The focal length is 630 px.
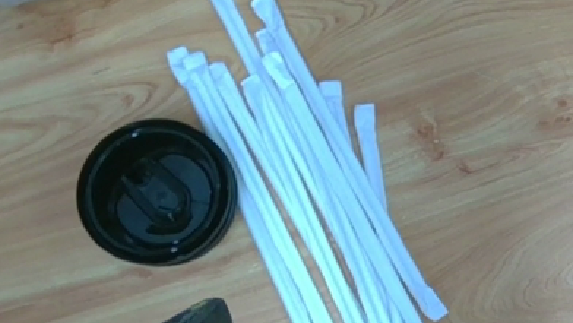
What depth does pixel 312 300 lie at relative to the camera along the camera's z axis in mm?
412

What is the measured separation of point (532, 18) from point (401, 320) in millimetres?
219

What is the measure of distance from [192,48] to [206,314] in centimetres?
33.3

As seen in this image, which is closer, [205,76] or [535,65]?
[535,65]

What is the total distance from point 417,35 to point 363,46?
37 mm

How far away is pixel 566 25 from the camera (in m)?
0.407

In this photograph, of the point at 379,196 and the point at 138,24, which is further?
the point at 138,24

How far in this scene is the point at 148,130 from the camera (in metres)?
0.414

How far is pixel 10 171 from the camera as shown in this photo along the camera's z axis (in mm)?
463

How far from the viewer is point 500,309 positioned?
0.393 m

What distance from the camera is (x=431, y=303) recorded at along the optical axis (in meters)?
0.396

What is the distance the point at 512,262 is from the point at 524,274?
11 mm

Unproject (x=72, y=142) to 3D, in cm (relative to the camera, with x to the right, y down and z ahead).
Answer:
(-13.9, -1.1, 45.8)

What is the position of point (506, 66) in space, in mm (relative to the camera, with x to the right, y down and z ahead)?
(146, -64, 411)

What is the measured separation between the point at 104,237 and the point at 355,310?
0.520 ft

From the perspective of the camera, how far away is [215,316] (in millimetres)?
144

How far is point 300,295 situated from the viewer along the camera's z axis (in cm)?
41.4

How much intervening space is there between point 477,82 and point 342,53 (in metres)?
0.091

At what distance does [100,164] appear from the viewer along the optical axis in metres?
0.410

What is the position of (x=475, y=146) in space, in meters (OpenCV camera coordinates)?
(0.125, -0.011, 0.408)
